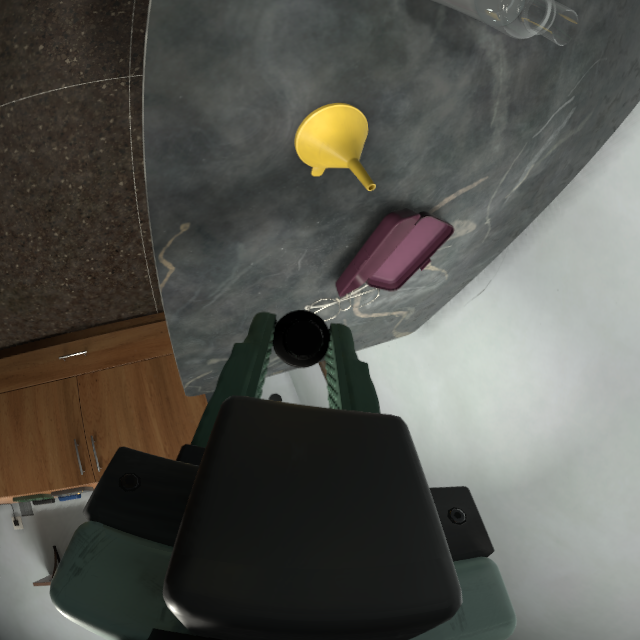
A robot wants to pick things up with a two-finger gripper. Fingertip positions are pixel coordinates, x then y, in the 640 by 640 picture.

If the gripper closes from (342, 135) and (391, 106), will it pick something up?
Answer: No

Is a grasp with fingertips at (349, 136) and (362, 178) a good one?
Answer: Yes

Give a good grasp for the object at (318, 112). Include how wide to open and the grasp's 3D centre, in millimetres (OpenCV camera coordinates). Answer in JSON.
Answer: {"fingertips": [[324, 177], [378, 147]], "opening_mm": 47, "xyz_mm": [23, -116, 213]}

